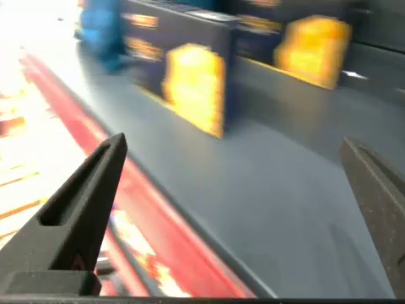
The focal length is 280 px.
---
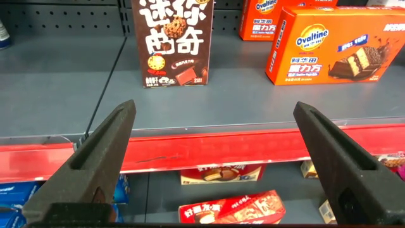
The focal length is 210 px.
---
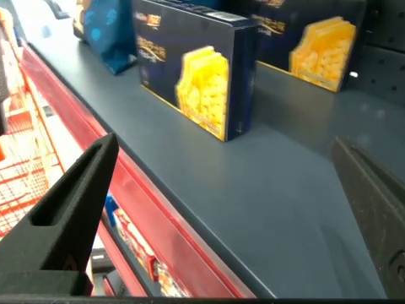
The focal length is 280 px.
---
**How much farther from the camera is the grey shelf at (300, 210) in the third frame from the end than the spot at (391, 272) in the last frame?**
14.7 cm

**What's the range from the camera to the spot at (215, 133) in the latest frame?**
29.9 cm

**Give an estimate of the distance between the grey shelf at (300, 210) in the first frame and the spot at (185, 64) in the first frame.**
19.1 cm

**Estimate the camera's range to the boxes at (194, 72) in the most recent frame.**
29.1 cm

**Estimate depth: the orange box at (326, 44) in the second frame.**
28.2 cm

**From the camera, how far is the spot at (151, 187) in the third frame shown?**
25.8 cm

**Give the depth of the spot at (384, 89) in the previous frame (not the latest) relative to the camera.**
31.4 cm

